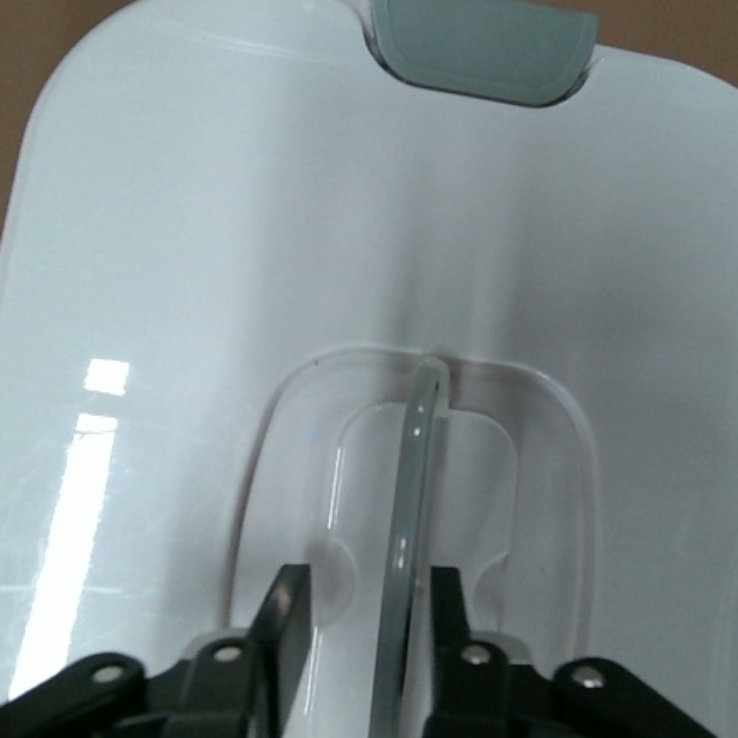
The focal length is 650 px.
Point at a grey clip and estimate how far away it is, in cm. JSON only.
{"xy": [443, 37], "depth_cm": 22.6}
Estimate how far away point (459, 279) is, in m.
0.209
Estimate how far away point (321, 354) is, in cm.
20.5
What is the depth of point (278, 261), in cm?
20.8
